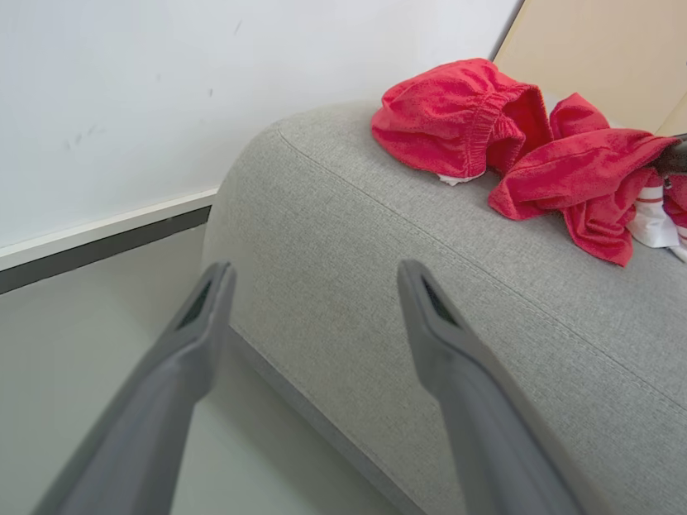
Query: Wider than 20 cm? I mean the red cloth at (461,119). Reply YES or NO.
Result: NO.
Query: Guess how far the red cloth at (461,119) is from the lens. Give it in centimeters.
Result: 31.5
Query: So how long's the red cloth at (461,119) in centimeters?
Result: 14.0
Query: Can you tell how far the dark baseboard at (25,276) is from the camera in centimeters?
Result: 52.9
